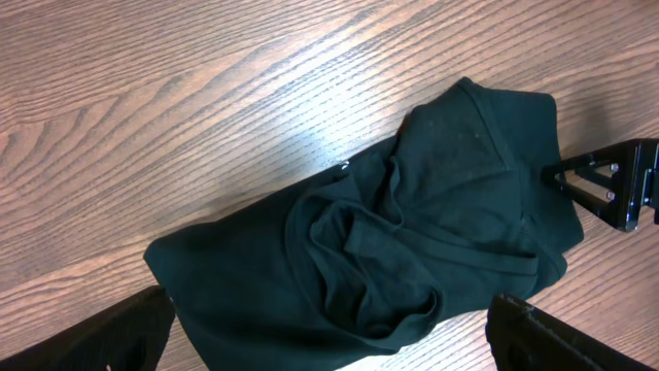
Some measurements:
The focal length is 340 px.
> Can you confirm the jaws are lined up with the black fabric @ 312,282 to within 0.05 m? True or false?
false
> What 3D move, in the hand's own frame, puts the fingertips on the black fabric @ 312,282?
0.014 m to the left; 0.112 m down; 0.133 m forward
